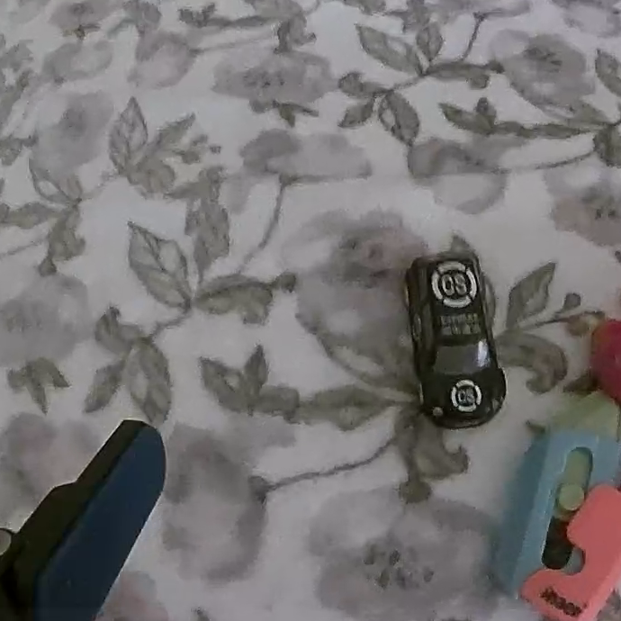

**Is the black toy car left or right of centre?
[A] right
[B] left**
A

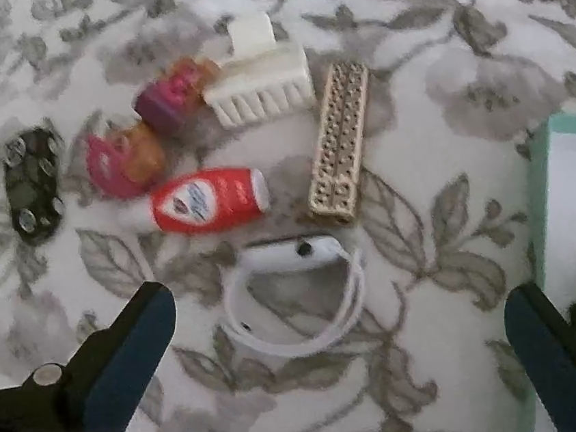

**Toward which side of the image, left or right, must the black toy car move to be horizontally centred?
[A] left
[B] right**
B

